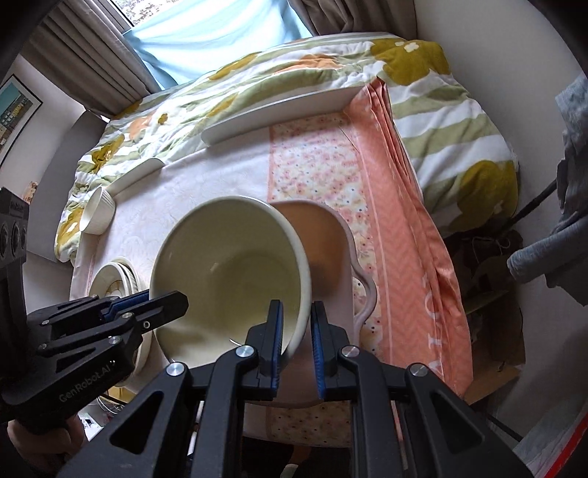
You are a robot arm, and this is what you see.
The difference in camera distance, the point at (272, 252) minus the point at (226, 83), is -60.2 centimetres.
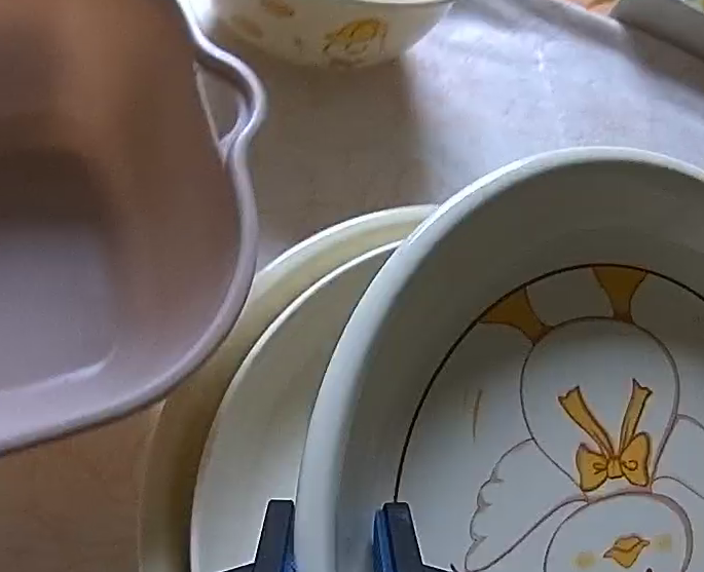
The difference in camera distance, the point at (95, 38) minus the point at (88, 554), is 3.0 centimetres.
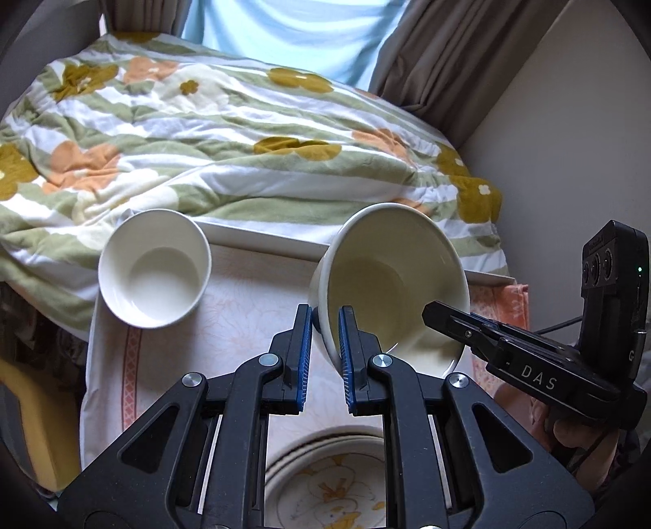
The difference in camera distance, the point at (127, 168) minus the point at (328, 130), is -31.0 centimetres.
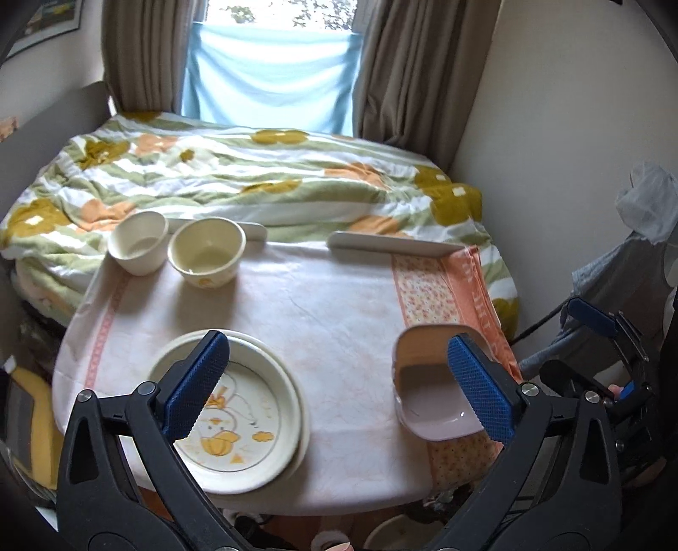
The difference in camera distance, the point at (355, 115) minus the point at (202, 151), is 45.3 centimetres.
